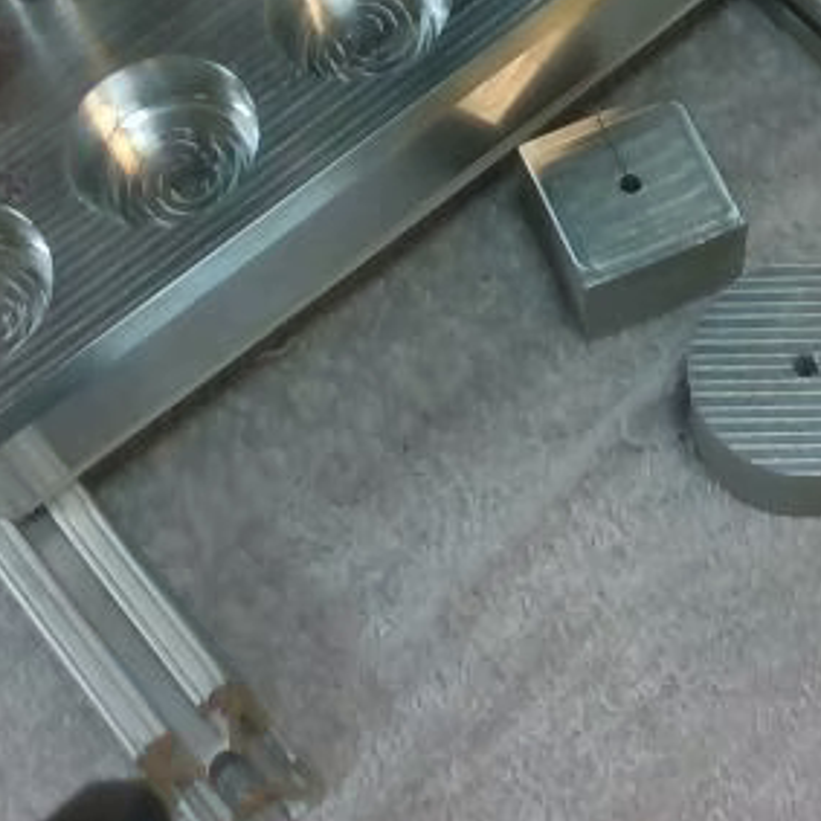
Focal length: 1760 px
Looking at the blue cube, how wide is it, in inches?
I'd need a view that shows the blue cube, and this one doesn't.
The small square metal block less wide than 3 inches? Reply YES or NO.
YES
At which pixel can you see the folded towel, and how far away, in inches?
I can't tell, because I don't see any folded towel.
